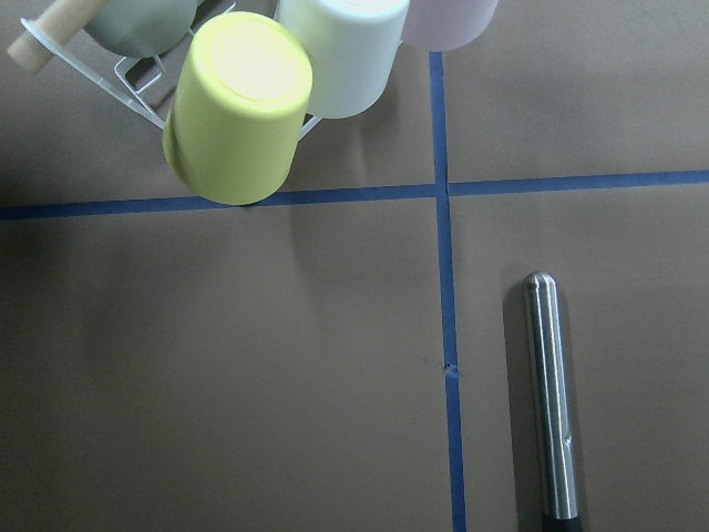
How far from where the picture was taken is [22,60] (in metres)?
0.216

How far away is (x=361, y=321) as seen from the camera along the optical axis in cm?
38.3

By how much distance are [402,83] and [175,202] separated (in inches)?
7.54

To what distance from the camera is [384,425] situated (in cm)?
38.2

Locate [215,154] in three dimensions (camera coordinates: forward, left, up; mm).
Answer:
(255, 69, 57)

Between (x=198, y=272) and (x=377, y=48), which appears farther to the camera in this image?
(x=198, y=272)

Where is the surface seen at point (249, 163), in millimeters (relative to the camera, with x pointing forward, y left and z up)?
(262, 54, 54)

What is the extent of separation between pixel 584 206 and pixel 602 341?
0.331 ft

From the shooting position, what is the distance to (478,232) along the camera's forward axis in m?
0.382

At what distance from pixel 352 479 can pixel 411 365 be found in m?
0.095

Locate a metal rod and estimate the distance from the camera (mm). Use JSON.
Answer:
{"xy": [550, 403], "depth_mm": 361}

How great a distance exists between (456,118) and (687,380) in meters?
0.258

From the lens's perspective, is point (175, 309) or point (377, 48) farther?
point (175, 309)

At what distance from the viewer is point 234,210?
1.266 ft

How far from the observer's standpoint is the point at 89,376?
387mm

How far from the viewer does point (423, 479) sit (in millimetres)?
381

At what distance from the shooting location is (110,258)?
0.387 meters
